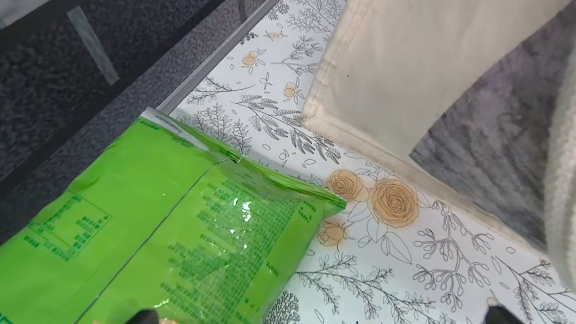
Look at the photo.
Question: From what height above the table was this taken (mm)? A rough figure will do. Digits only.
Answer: 242

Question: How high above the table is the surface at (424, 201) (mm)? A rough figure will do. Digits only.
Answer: 0

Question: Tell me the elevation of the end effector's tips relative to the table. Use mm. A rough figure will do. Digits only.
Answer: 135

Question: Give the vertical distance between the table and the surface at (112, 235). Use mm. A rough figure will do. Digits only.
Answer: 62

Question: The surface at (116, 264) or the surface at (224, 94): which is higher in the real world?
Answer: surface at (116, 264)

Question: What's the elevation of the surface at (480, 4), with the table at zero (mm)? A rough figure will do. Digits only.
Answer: 166

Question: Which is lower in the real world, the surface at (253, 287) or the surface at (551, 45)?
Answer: surface at (253, 287)

